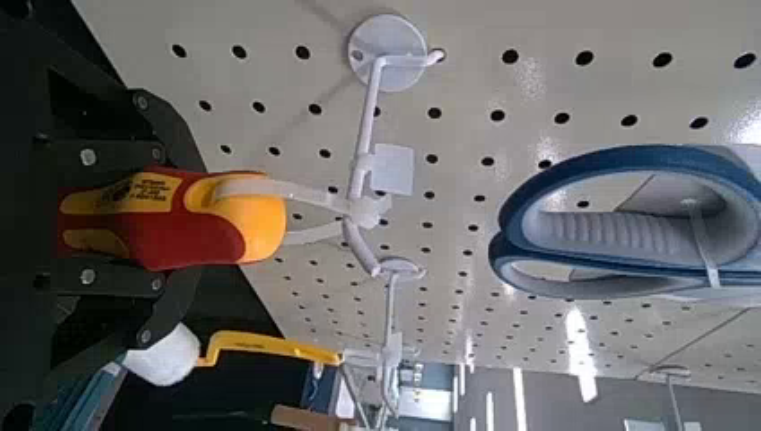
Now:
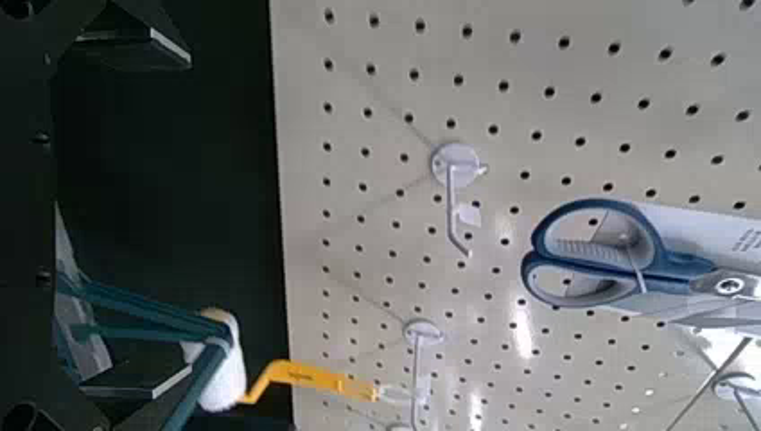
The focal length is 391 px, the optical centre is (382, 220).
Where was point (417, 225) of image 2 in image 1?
[352, 151]
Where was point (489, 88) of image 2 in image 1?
out of view
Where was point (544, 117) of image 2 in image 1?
out of view
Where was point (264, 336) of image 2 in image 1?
[228, 277]
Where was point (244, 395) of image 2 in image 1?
[200, 359]
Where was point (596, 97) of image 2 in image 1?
out of view
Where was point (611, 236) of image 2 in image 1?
[661, 200]
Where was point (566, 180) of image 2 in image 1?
[583, 57]
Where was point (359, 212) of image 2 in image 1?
[270, 143]
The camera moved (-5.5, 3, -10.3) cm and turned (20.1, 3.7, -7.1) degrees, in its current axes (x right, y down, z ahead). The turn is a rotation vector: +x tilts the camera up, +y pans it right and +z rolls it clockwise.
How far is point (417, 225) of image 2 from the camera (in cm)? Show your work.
Same point in image 1: (352, 151)
Lens distortion: small
Corrected for the turn = (352, 151) rotated by (-20.1, -3.7, 7.1) degrees = (327, 284)
Parallax in x = 327 - 417 = -90 px
Pixels from centre = 327 - 382 = -55 px
Depth = (focal length * move right - pixels from centre * move ahead) / parallax = (391 * (-5.5) - (-55) * (-10.3)) / (-90) = (-2150.5 - 566.5) / (-90) = -2717 / (-90) = 30.2 cm
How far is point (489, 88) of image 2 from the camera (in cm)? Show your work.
Same point in image 1: out of view, so can't triangulate
Depth by eye ≈ 25.0 cm
